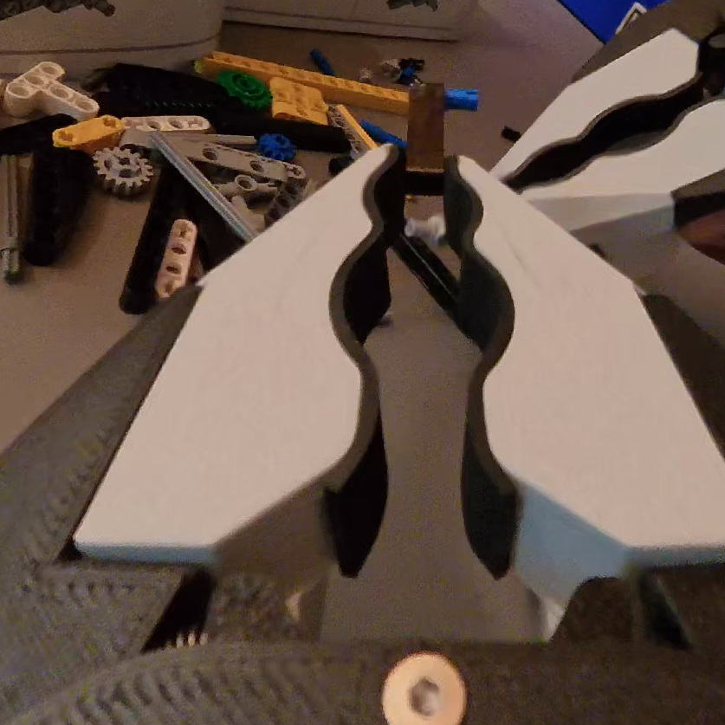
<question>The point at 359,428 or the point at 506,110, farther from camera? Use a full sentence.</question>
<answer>Looking at the point at 359,428 and the point at 506,110, the one further back is the point at 506,110.</answer>
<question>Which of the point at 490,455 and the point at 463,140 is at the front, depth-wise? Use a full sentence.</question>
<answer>Out of the point at 490,455 and the point at 463,140, closest to the camera is the point at 490,455.</answer>
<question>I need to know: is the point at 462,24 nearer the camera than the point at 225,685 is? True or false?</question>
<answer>false</answer>
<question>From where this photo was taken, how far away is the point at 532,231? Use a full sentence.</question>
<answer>Measured from the camera, the point at 532,231 is 10.3 cm away.</answer>
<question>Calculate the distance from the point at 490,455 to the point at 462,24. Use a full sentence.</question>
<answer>In the real scene, the point at 490,455 and the point at 462,24 are separated by 37.9 cm, point to point.</answer>
